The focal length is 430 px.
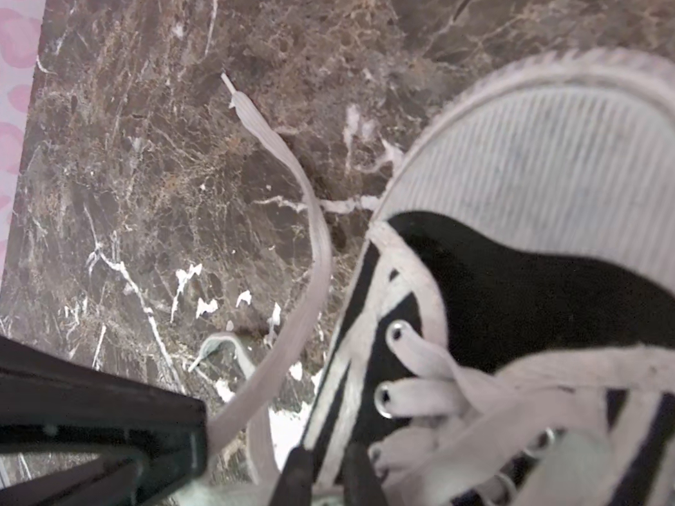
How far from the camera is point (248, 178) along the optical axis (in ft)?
0.744

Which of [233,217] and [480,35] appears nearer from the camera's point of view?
[480,35]

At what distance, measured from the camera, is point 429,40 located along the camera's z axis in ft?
0.530

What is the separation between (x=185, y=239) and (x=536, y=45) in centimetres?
20.8

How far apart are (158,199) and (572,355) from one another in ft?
0.854

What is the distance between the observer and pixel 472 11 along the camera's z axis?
0.151 meters

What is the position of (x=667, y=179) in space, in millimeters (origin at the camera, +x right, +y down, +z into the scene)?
(65, -14, 87)

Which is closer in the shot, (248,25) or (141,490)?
(141,490)

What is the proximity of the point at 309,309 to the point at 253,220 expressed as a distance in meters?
0.063

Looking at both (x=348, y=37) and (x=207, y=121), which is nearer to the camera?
(x=348, y=37)

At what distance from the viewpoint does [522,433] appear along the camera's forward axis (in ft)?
0.312

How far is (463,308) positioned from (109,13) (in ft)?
1.230

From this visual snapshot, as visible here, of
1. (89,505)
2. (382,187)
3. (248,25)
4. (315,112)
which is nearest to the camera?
(89,505)

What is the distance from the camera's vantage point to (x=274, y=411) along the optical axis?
211 mm

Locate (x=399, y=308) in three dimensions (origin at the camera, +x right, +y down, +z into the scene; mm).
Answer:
(17, 14, 124)

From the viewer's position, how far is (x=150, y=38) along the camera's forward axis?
0.296 metres

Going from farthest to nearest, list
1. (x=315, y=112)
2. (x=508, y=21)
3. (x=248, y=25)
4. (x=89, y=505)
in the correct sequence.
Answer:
(x=248, y=25)
(x=315, y=112)
(x=508, y=21)
(x=89, y=505)

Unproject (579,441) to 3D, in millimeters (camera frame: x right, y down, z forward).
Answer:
(48, 35, 91)

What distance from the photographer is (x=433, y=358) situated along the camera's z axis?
11.1 cm

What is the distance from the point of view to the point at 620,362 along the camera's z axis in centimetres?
8.8

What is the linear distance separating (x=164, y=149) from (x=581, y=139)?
25.5 centimetres

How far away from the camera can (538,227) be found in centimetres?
10.2

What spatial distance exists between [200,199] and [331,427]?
16.8 centimetres
